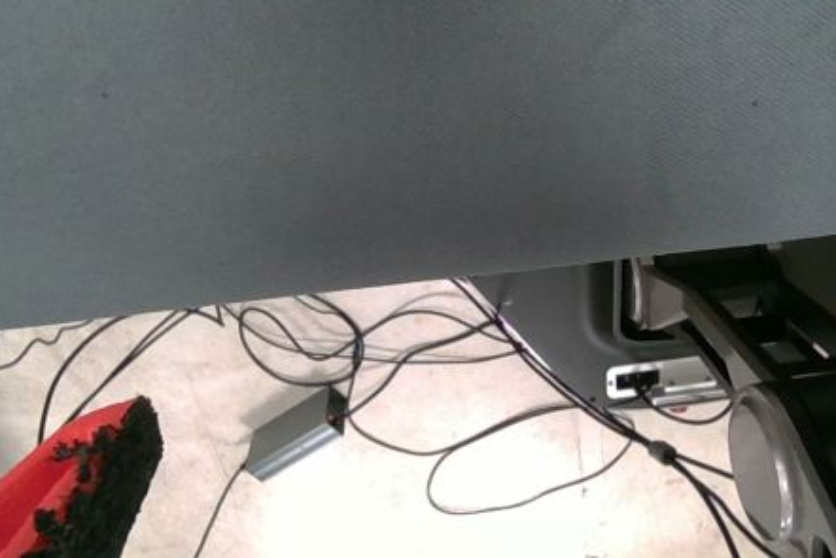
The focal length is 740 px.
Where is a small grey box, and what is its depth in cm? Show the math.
Pixel: (313, 422)
Opposite edges: (246, 466), (345, 403)
Size in the image = √((345 - 246)² + (466 - 403)²) = 117 px
Real size ≈ 22.1 cm
Depth = focal length × real size / size in the image = 740 × 22.1 / 117 = 139.8 cm
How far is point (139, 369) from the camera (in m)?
1.336
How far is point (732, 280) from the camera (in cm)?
78.9
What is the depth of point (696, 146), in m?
0.191
